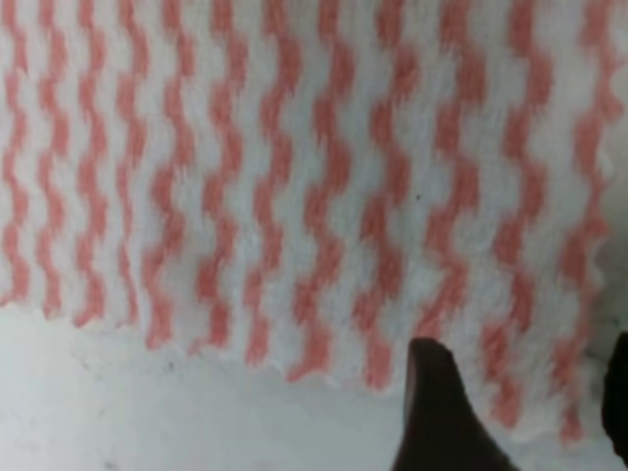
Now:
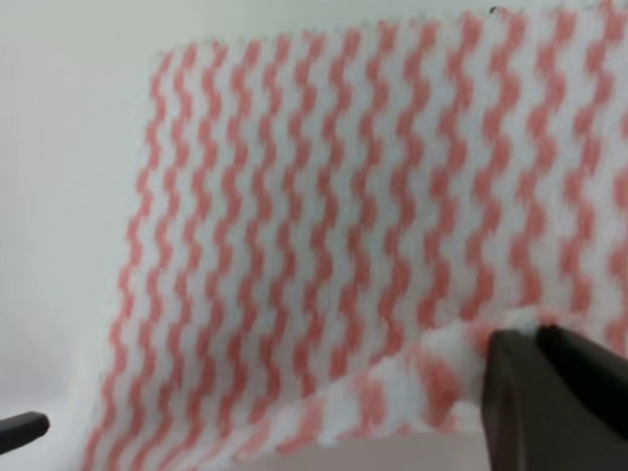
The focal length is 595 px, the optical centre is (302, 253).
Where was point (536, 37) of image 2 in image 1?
out of view
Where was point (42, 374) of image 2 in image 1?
out of view
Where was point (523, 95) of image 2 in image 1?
out of view
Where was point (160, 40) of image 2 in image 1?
out of view
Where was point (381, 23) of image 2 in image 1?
out of view
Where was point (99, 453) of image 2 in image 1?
out of view
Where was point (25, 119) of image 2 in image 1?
out of view
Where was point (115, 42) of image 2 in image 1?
out of view
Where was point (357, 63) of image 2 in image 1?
out of view
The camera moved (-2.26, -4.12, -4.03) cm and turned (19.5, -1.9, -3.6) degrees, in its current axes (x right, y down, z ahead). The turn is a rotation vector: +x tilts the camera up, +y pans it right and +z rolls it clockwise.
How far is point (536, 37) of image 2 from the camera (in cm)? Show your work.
Match in image 1: out of view, so can't triangulate
Depth ≈ 19.4 cm
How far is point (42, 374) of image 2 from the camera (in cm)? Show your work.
Match in image 1: out of view, so can't triangulate
Depth ≈ 24.6 cm
